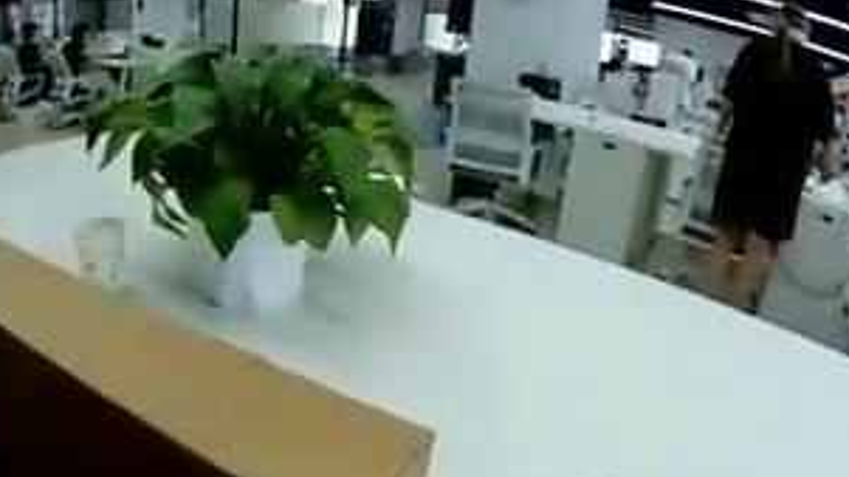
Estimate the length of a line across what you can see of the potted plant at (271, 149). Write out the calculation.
Physical size ≈ 27.5 cm
Edges: (173, 234), (357, 76)
Size in the image = √((357 − 173)² + (234 − 76)²) = 243 px
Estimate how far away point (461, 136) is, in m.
3.277
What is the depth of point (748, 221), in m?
2.205
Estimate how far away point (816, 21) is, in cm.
413.8
